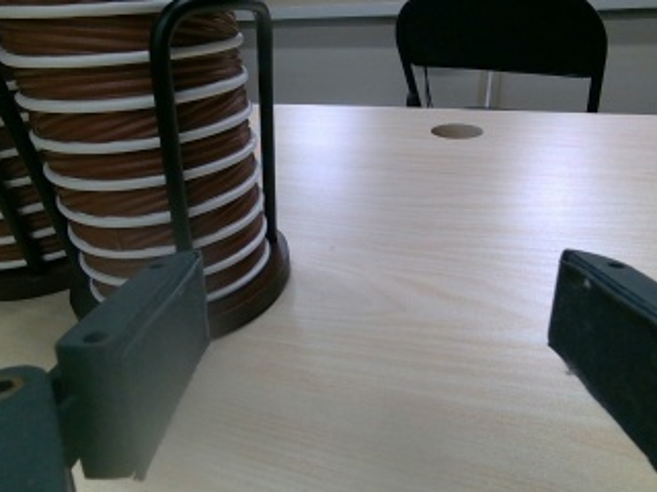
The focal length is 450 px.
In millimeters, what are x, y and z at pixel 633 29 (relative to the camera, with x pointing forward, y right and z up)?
(1232, 865, 615)

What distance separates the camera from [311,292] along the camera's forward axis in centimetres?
22.5

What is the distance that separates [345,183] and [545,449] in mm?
234

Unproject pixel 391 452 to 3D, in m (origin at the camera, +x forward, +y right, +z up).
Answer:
(0.146, 0.021, -0.068)

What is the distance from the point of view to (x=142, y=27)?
0.144 metres

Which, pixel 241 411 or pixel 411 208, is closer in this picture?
pixel 241 411

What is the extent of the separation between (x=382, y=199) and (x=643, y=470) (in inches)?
8.36

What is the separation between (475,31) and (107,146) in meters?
0.939

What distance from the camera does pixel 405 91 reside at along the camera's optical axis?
61.48 inches

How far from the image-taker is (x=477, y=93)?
1468mm

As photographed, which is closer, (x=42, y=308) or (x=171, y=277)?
(x=171, y=277)

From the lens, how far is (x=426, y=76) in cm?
144.0

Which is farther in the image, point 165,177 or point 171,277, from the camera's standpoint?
point 165,177

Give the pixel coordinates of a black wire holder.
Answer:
[214, 154]

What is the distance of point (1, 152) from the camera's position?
0.209 metres

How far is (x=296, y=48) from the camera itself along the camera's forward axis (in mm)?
1649

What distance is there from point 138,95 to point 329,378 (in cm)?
12.4

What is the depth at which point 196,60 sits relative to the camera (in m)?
0.158
